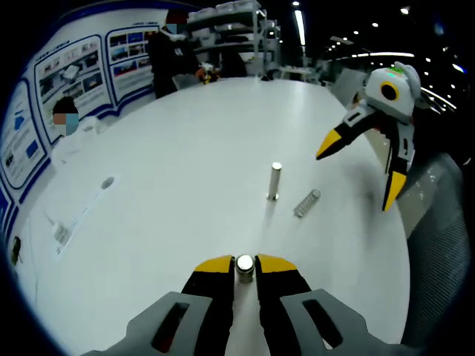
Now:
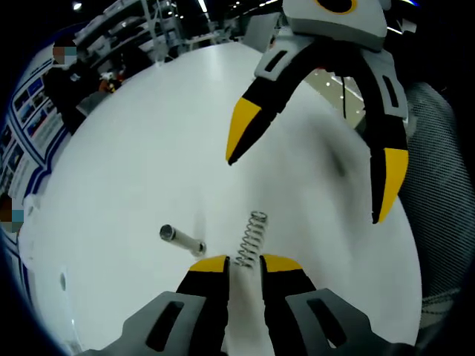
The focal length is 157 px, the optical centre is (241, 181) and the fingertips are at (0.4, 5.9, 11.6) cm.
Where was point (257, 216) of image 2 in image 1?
[314, 194]
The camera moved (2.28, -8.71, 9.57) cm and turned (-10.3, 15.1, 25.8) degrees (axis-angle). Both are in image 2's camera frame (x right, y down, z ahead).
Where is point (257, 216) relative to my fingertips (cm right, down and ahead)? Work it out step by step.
Same point in image 1: (314, 194)
Lens distortion: small
Corrected for the turn = (314, 194) rotated by (10.3, -15.1, -25.8) degrees = (263, 144)
Shift in y = 144 - 216 = -72 px
Pixels from centre = 144 - 181 = -37 px
Depth = (focal length * move down - pixels from centre * move ahead) / shift = (157 * (-8.71) - (-37) * 9.57) / (-72) = (-1367.47 - (-354.09)) / (-72) = -1013.38 / (-72) = 14.1 cm
Right of the camera = (x - centre x) * depth / focal length = (257 - 241) * 14.1 / 157 = 1.4 cm
Down from the camera = (y - centre y) * depth / focal length = (216 - 181) * 14.1 / 157 = 3.1 cm
From the fingertips = (right, down, depth) - fingertips = (1.4, 3.1, 14.1) - (0.4, 5.9, 11.6) = (1.0, -2.8, 2.5) cm
Between the fingers? no
